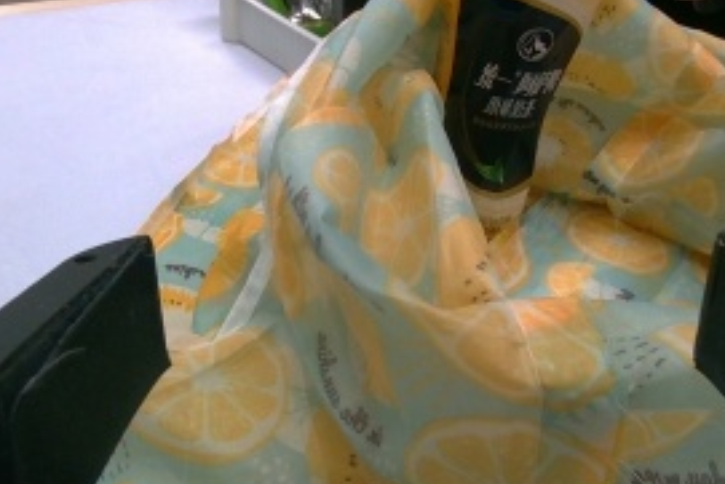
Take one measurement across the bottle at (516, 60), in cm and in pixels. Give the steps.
Physical size ≈ 4.6 cm
Endpoints: (444, 34), (559, 76)
Size in the image = √((559 - 444)² + (76 - 34)²) = 122 px
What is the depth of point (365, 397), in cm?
13.2
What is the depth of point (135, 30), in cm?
40.6
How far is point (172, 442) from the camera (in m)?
0.149
